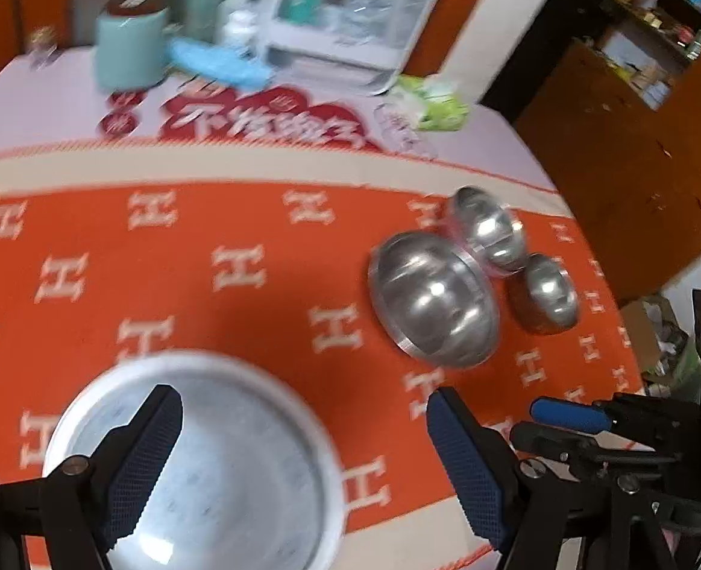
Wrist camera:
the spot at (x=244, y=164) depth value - 41.8 cm.
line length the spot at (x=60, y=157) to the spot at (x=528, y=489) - 50.1 cm.
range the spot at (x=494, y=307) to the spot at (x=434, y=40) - 61.9 cm.
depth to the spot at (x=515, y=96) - 210.0 cm.
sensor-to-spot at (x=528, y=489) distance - 7.0 cm.
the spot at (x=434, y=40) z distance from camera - 66.5 cm.
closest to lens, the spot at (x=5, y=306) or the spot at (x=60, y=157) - The spot at (x=5, y=306).
